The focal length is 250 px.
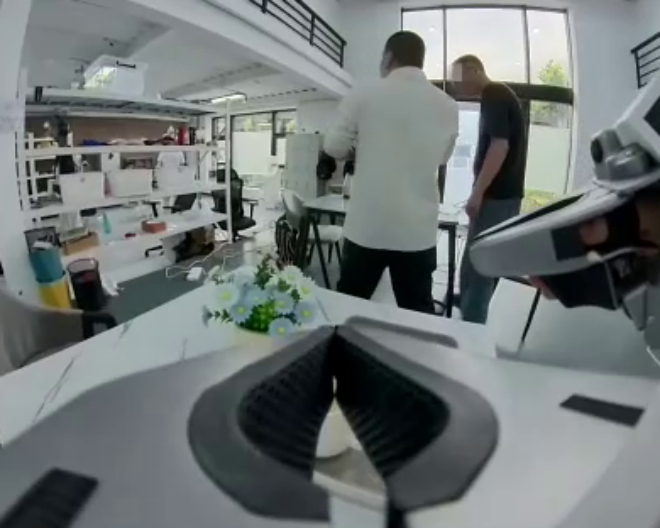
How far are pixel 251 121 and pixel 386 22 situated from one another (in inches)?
165.25

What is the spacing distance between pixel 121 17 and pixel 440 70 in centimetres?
524.0

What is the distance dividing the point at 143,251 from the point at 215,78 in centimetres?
334.9

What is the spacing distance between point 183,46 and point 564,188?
6.853 m

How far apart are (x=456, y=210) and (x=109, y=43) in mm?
4360

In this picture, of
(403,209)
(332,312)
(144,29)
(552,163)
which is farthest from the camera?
(552,163)

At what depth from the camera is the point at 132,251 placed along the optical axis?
3019 millimetres

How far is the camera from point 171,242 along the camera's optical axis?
2545 mm

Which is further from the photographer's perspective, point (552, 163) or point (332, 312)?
point (552, 163)

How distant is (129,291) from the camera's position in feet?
5.921

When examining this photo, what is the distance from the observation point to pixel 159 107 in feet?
6.018

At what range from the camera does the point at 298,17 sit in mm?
2908

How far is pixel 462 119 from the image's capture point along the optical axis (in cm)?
407.2

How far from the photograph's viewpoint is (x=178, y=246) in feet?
8.382

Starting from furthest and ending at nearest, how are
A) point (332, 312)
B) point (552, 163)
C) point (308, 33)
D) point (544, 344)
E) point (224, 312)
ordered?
point (552, 163)
point (308, 33)
point (544, 344)
point (332, 312)
point (224, 312)

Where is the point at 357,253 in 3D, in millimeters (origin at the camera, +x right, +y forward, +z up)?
(117, 1075, 44)

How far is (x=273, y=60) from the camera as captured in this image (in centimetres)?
251.8

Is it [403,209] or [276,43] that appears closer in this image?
[403,209]

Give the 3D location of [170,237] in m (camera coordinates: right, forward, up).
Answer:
(-1.756, 2.553, 0.221)

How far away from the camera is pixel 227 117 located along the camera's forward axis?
2.333 m

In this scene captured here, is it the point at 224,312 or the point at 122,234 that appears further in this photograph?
the point at 122,234

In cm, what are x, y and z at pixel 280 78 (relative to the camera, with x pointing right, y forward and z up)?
(-94.9, 385.7, 337.9)

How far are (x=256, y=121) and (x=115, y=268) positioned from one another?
5152 millimetres
